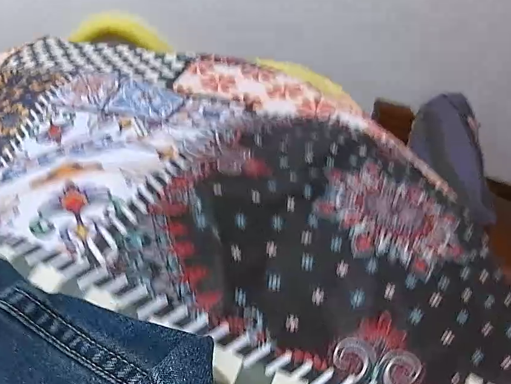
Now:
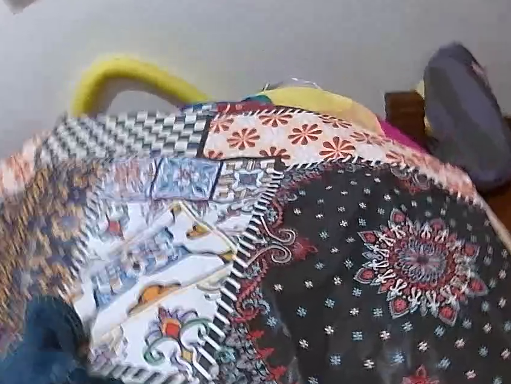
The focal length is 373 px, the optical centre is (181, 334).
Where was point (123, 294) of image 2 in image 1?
[35, 172]
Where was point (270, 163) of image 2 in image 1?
[240, 108]
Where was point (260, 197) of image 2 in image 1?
[220, 126]
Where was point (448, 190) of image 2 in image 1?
[427, 178]
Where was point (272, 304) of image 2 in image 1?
[206, 205]
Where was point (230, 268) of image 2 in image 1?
[165, 164]
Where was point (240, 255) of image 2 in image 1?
[181, 157]
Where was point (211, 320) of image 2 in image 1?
[126, 203]
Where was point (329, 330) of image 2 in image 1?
[272, 248]
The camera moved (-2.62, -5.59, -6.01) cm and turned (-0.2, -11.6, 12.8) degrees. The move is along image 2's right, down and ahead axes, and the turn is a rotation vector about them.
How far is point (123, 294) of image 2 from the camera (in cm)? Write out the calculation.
Same point in image 1: (35, 172)
Lens distortion: too large to triangulate
Estimated depth ≈ 28.6 cm
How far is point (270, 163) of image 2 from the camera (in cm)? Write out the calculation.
Same point in image 1: (240, 108)
Lens distortion: too large to triangulate
Estimated depth ≈ 36.0 cm
